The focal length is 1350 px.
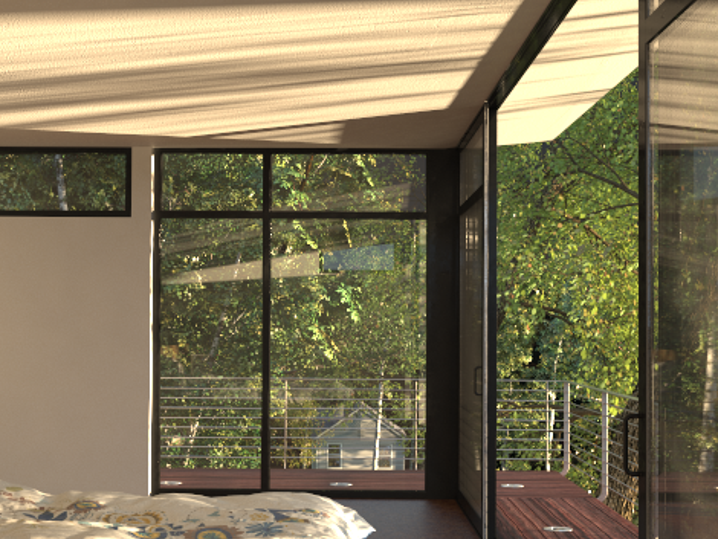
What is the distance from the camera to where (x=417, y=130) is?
27.7ft

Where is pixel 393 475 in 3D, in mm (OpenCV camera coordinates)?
(240, 1461, 9550)

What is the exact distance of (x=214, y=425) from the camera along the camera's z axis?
9545 millimetres

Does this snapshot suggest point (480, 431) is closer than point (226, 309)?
Yes

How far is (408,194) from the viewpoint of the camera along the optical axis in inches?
379

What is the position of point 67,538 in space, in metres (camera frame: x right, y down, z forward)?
(-0.84, 0.77, 3.85)

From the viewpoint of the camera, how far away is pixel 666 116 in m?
3.40

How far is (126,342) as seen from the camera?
9.45 m

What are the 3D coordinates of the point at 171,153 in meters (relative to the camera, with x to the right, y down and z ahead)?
(-1.34, -0.83, 9.62)

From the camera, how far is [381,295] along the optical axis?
9599 millimetres

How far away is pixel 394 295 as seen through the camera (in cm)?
960

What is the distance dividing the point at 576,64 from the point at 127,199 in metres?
3.86

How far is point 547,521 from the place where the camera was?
332 inches

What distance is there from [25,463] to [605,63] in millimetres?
4967

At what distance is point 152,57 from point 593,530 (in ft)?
14.3

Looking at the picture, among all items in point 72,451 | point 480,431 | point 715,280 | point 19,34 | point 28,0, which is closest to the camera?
point 715,280

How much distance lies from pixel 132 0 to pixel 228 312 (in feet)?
17.9

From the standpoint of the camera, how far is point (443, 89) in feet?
22.9

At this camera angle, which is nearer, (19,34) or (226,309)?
(19,34)

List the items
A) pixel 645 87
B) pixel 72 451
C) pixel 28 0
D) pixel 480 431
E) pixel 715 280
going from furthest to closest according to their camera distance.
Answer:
pixel 72 451 > pixel 480 431 > pixel 28 0 > pixel 645 87 > pixel 715 280

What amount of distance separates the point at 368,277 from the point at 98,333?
195 cm

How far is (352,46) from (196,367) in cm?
449

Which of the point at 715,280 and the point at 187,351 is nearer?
the point at 715,280
